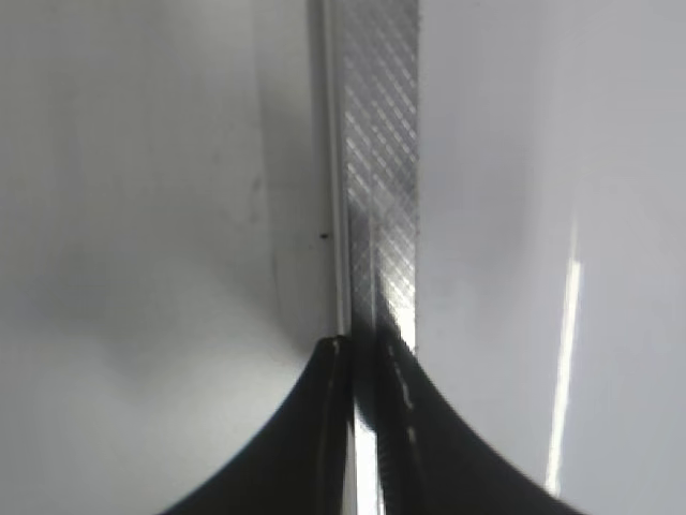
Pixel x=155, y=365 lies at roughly 4.5 in from the camera.
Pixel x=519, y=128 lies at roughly 4.3 in from the camera.
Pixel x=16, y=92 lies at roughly 3.7 in from the camera.
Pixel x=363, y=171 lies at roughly 3.9 in from the camera.
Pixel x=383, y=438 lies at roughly 3.8 in from the camera.
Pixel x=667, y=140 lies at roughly 4.7 in from the camera.
